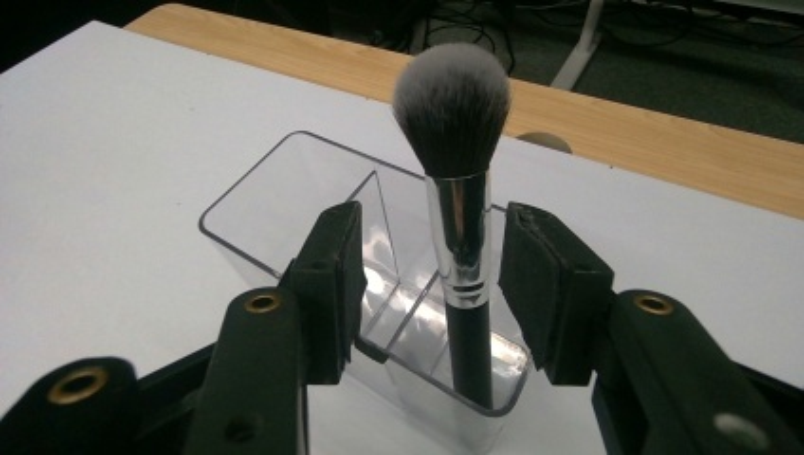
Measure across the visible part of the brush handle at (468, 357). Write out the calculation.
Real size ≈ 1.5 cm
Endpoints: (452, 358), (490, 356)
Size in the image = √((490 − 452)² + (358 − 356)²) = 38 px
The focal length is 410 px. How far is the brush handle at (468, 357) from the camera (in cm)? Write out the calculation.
Depth = focal length × real size ÷ size in the image = 410 × 1.5 ÷ 38 = 16.2 cm
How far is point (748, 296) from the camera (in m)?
0.22
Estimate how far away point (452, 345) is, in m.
0.16
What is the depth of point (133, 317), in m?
0.25
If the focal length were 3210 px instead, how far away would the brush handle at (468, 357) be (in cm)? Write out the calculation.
Depth = focal length × real size ÷ size in the image = 3210 × 1.5 ÷ 38 = 126.7 cm
